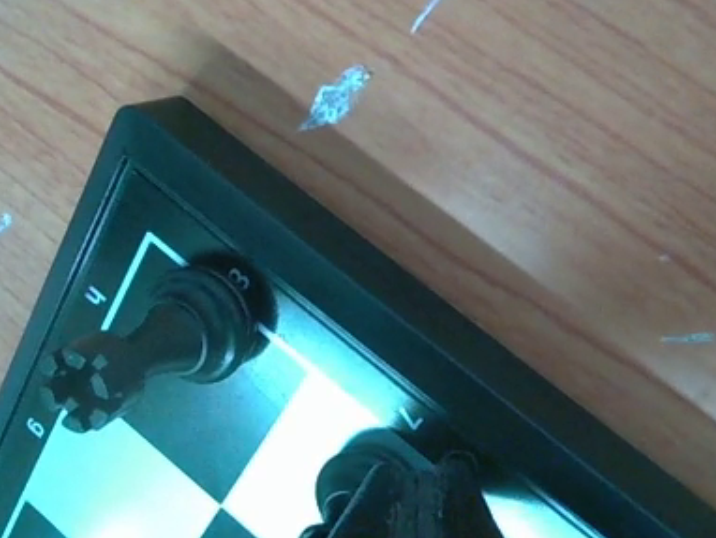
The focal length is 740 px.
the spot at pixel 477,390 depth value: 0.10 m.
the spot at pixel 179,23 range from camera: 0.12 m.
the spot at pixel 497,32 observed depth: 0.10 m.
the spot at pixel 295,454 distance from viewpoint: 0.11 m.
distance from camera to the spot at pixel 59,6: 0.13 m.
